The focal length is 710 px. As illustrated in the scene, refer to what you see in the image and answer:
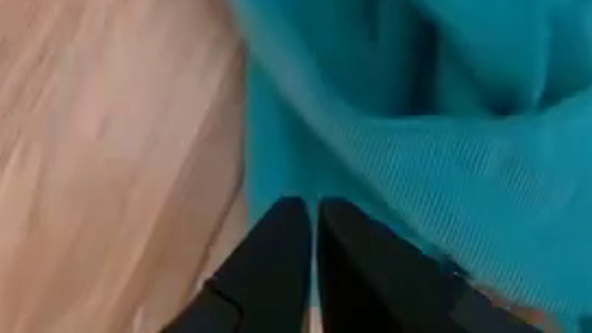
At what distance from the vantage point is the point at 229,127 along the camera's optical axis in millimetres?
210

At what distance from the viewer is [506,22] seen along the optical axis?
0.194m

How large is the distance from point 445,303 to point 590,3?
158 mm

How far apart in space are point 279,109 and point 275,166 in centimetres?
1.6

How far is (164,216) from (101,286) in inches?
1.02

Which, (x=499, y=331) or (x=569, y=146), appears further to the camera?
(x=569, y=146)

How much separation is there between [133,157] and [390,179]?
7.3 centimetres

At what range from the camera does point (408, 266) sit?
82mm

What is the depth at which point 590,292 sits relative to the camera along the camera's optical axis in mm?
196

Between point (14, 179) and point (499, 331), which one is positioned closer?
point (499, 331)

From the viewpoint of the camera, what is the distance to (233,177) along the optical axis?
0.209 meters

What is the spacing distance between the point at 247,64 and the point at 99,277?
74 millimetres

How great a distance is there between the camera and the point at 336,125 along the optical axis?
18.4 centimetres

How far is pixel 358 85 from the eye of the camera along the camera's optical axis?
199 millimetres

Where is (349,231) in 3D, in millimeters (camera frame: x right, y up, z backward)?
(7, -8, -92)

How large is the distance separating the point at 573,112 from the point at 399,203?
5.8 centimetres

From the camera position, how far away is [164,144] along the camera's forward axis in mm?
204

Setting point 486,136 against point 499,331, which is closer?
point 499,331

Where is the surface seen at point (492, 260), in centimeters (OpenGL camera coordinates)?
(5.1, -2.4, -19.0)

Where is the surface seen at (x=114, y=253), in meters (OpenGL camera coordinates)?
(-0.052, -0.024, -0.199)

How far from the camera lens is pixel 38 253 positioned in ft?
0.633
